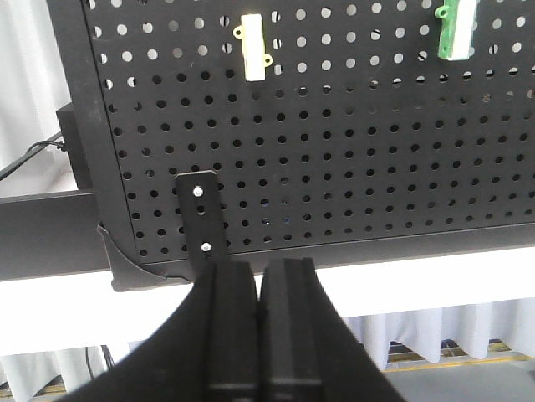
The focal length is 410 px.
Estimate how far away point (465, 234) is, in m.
0.329
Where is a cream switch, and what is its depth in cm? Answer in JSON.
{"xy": [252, 49], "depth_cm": 25.4}
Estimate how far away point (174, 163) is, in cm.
29.3
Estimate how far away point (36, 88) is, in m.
0.993
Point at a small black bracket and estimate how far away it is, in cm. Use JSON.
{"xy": [201, 219], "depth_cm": 30.7}
